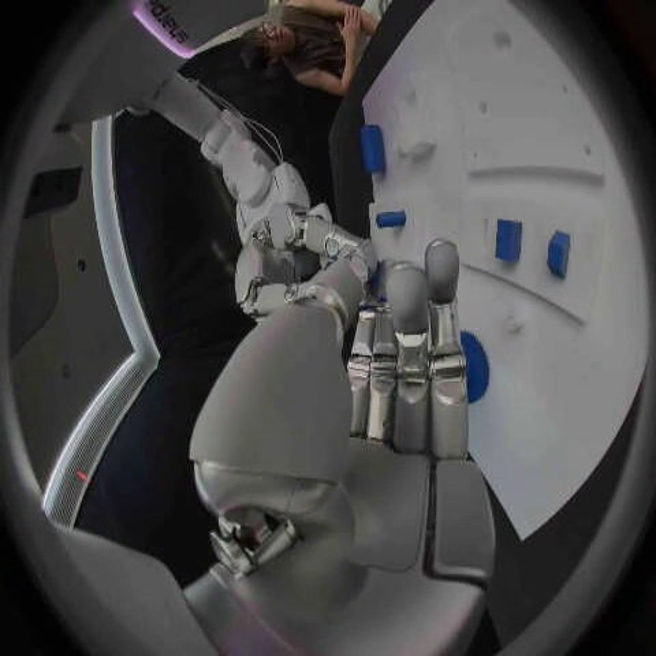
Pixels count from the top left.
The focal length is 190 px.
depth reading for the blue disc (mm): 137
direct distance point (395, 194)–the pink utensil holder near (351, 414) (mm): no pink utensil holder in this image
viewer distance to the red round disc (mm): not visible
